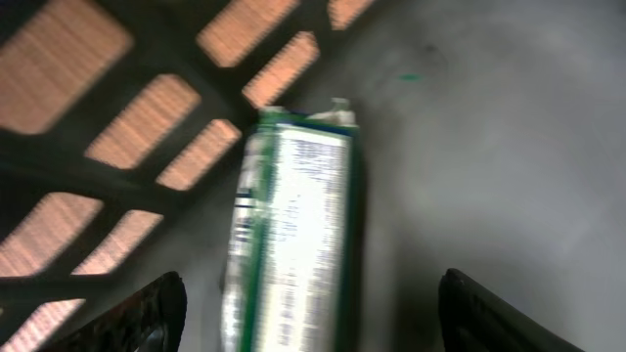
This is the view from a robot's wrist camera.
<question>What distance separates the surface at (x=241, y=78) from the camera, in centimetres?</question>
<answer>The surface at (x=241, y=78) sits 8.6 centimetres from the camera.</answer>
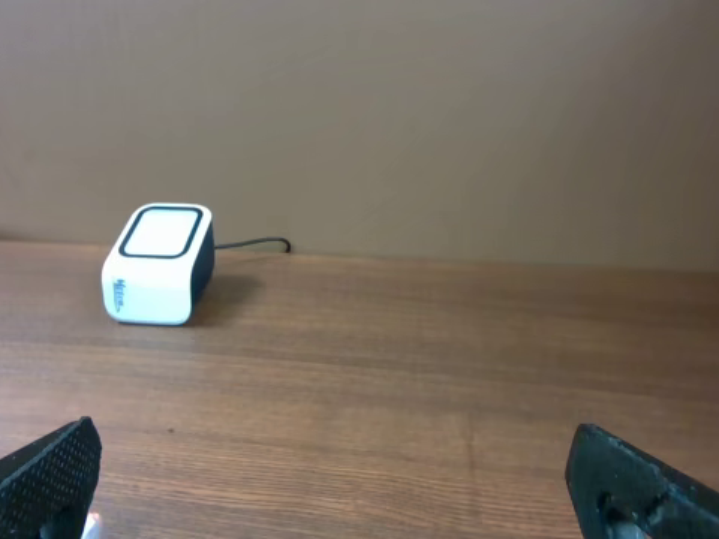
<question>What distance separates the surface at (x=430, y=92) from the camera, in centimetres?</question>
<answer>The surface at (x=430, y=92) sits 54.3 centimetres from the camera.</answer>
